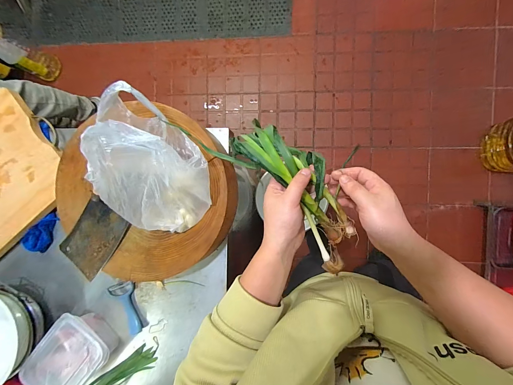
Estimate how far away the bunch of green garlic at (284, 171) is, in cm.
42.3
